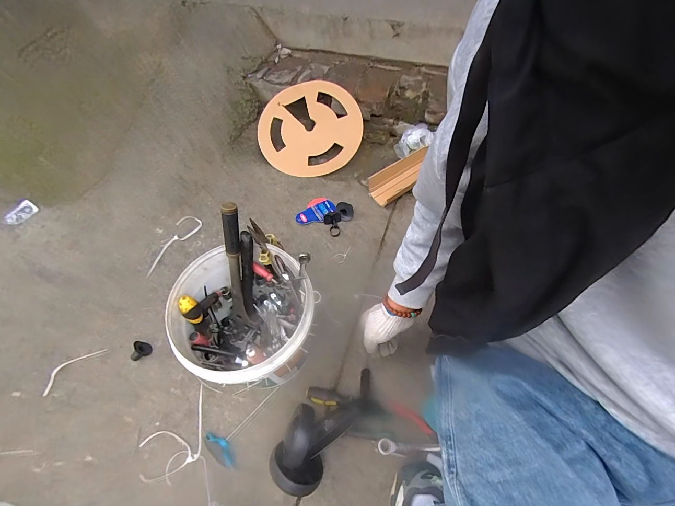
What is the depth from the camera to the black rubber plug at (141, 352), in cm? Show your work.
Edges: (133, 350), (152, 350)
Actual size across the line of sight: about 4.8 cm
Size in pixels = 152 - 133 = 19 px
Focal length: about 320 px
Distance = focal length * actual size / size in pixels = 320 * 4.8 / 19 = 80.8 cm
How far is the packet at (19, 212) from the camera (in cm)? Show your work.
Edges: (6, 224), (32, 202)
Actual size across the line of sight: about 11.1 cm
Size in pixels = sqrt((32 - 6)^2 + (224 - 202)^2) = 34 px
Distance = focal length * actual size / size in pixels = 320 * 11.1 / 34 = 104.5 cm
